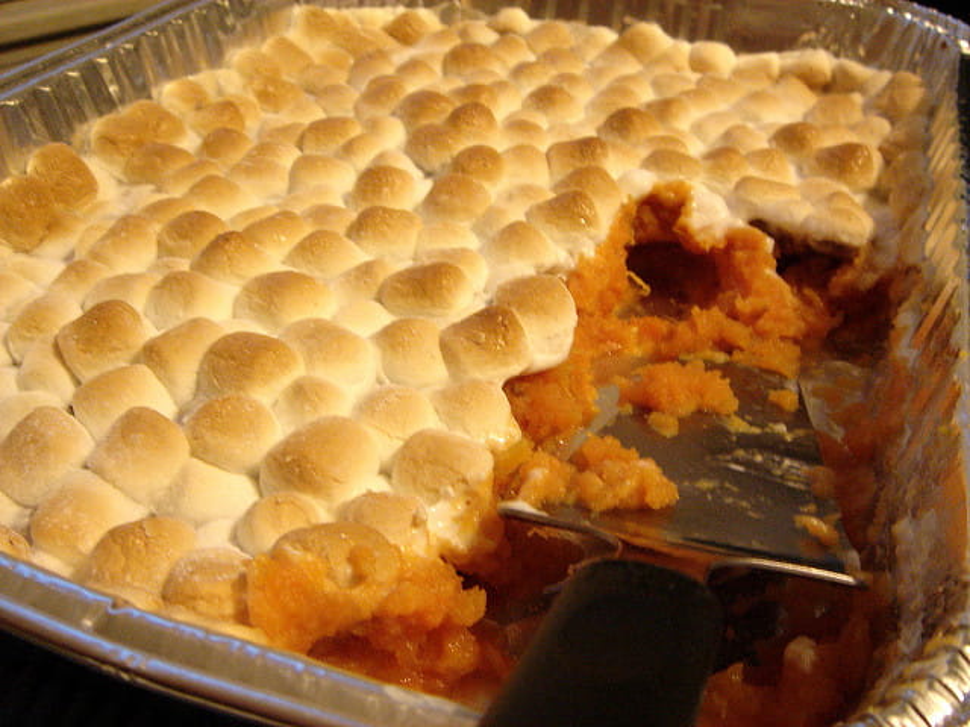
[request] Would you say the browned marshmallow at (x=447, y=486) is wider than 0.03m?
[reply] No.
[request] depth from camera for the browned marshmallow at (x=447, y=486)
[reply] The distance from the camera to the browned marshmallow at (x=447, y=486) is 0.242m.
